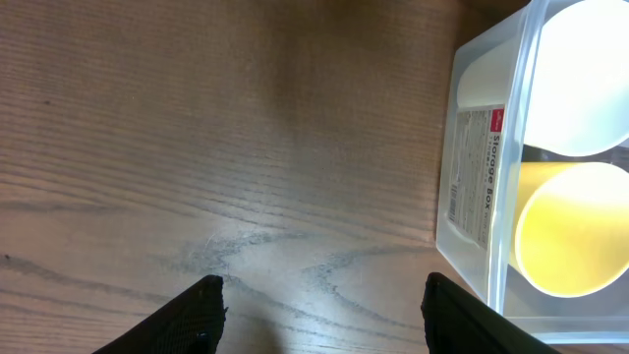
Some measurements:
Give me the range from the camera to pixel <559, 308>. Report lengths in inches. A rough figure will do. 8 inches.
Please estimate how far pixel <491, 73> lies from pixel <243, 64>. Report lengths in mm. 164 millimeters.
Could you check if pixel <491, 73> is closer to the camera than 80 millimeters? No.
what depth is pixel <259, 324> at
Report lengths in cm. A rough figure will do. 27 centimeters.
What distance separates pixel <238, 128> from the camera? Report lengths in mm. 237 millimeters.
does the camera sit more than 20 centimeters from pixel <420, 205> Yes.
